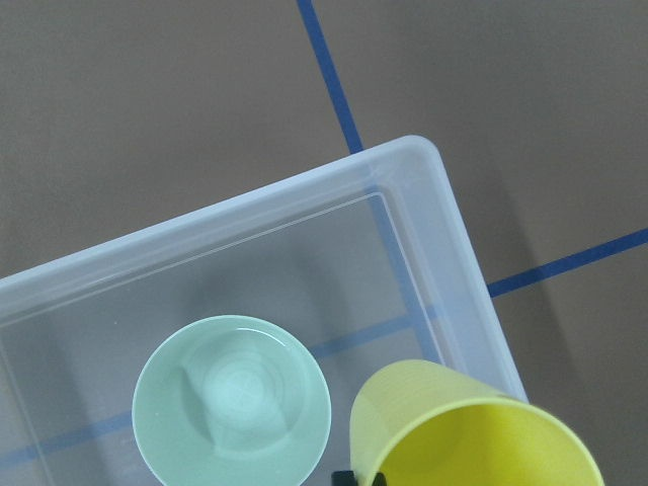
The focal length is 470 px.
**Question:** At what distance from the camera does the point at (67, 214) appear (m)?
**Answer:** About 0.328 metres.

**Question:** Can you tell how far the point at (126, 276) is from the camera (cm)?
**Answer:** About 32.8 centimetres.

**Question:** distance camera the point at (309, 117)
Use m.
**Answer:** About 0.331 metres.

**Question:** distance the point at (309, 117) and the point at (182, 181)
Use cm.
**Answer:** About 9.9 centimetres.

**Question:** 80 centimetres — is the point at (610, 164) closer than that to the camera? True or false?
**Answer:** True.

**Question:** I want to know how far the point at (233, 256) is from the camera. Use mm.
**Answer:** About 329 millimetres.

